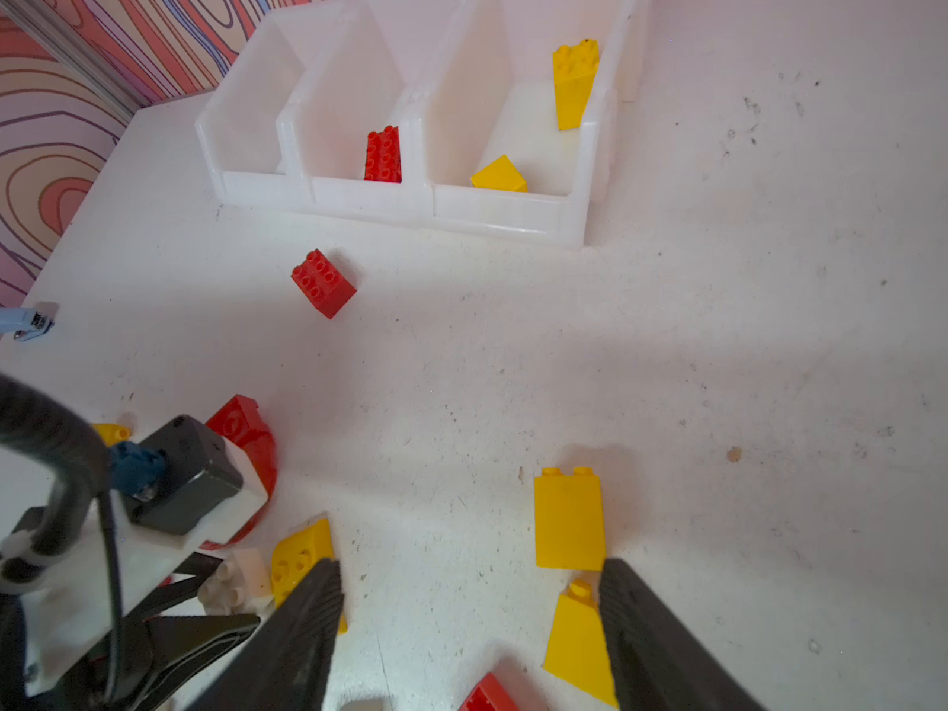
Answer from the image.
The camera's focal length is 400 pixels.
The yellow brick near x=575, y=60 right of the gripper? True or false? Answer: True.
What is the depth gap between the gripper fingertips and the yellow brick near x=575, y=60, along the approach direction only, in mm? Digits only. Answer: 282
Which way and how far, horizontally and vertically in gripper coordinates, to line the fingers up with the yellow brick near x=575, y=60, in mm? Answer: 76 right, 137 up
